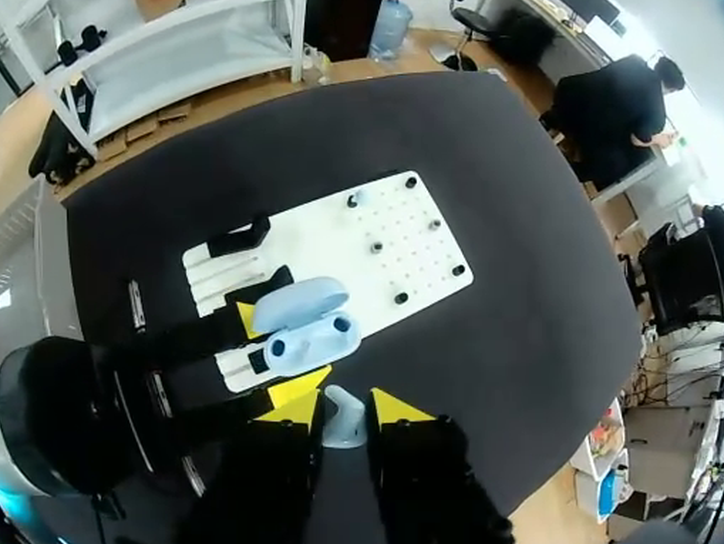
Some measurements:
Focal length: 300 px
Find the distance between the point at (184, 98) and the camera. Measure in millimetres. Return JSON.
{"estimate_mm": 1139}
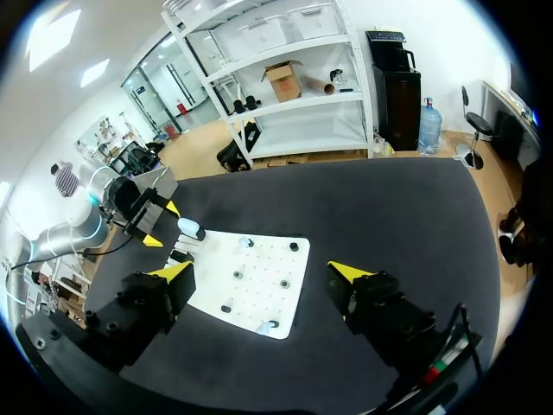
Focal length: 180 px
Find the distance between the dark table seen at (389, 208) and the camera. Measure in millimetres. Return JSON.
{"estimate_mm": 259}
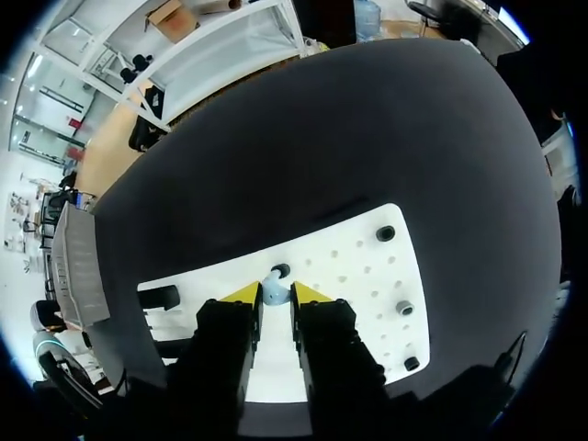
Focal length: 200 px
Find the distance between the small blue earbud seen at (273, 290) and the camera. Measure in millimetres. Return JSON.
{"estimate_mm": 99}
